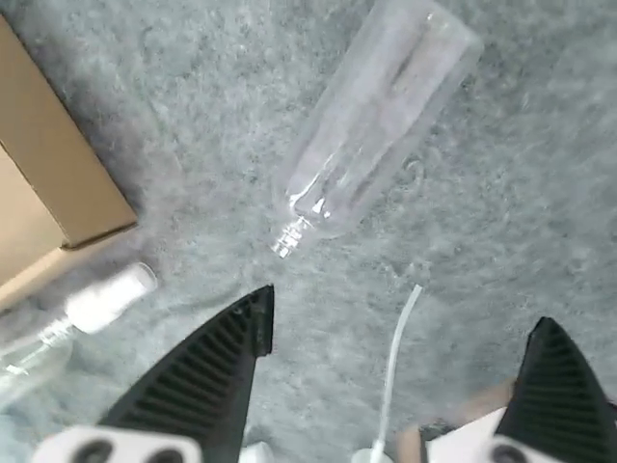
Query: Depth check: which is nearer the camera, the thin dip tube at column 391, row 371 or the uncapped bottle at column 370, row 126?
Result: That would be the uncapped bottle.
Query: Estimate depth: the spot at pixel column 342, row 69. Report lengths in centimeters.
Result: About 18.6 centimeters from the camera.
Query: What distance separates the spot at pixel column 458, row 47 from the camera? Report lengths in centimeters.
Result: Roughly 17.7 centimeters from the viewpoint.
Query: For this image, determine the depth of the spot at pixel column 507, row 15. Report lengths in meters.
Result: Maybe 0.171 meters.
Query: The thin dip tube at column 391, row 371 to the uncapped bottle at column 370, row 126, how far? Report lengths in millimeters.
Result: The distance is about 123 millimeters.
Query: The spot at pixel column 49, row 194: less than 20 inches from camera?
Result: Yes.
